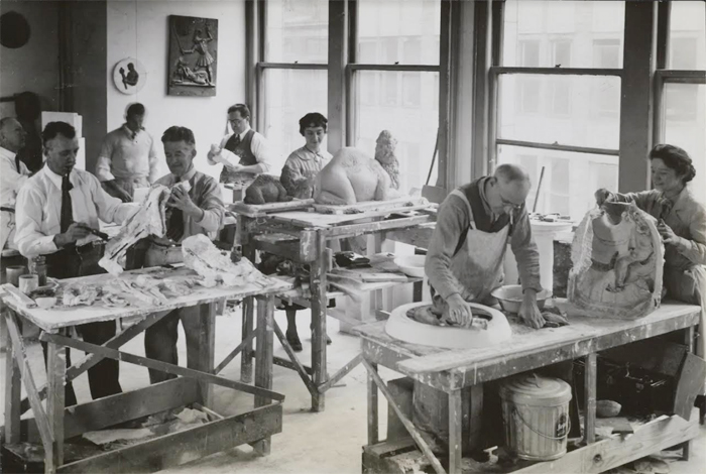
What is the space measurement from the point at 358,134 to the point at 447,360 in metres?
5.77

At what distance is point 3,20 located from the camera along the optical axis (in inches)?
412

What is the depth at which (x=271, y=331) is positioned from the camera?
6.13 m

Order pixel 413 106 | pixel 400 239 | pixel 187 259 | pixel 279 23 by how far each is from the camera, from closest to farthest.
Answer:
pixel 187 259 < pixel 400 239 < pixel 413 106 < pixel 279 23

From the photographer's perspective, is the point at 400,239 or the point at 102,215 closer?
the point at 102,215

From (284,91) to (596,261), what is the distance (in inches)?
264

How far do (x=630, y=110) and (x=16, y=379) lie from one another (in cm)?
501

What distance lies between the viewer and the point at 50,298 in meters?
5.31

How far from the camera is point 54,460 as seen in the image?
202 inches

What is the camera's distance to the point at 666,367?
6.10 m

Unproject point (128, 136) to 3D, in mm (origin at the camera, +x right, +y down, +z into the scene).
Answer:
(-2615, -1169, 10148)

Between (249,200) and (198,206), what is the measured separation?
1379mm

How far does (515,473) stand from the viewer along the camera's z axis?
4.96 meters

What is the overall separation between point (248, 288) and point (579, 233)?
7.44 feet

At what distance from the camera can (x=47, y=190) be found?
6.15 metres

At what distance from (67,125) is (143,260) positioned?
47.4 inches

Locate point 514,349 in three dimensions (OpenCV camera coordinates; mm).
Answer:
(922, 640, 4961)

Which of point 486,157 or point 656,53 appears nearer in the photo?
point 656,53

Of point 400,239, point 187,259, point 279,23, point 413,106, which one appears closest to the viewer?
point 187,259

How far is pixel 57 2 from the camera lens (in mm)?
10789

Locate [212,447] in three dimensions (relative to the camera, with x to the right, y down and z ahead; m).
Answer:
(-0.93, 1.39, 5.76)

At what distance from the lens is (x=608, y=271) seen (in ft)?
18.9
